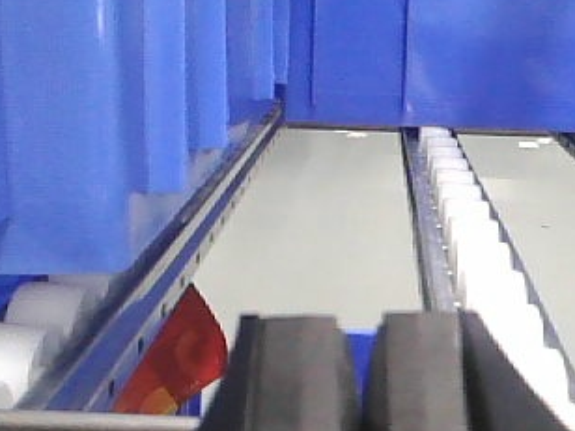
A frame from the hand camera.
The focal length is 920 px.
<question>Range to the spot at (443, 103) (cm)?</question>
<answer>66cm</answer>
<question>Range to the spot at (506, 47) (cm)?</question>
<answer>64cm</answer>
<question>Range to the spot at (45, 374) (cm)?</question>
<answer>29cm</answer>
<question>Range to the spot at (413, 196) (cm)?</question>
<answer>58cm</answer>
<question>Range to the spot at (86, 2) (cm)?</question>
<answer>24cm</answer>
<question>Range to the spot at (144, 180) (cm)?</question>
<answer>28cm</answer>
